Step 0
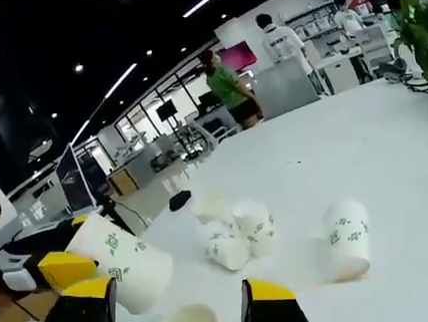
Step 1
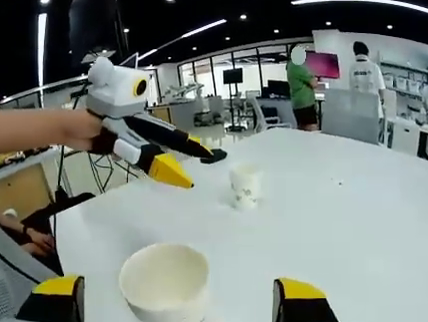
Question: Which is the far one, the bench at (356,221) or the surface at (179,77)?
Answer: surface at (179,77)

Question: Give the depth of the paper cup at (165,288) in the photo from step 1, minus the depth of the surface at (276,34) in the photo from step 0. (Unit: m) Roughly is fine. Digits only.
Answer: -1.87

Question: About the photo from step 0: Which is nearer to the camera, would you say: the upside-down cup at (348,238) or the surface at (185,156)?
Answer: upside-down cup at (348,238)

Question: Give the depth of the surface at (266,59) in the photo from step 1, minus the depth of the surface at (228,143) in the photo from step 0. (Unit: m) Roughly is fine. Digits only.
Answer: 4.09

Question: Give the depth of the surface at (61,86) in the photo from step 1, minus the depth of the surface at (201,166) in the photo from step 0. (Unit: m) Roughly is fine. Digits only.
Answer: 3.51

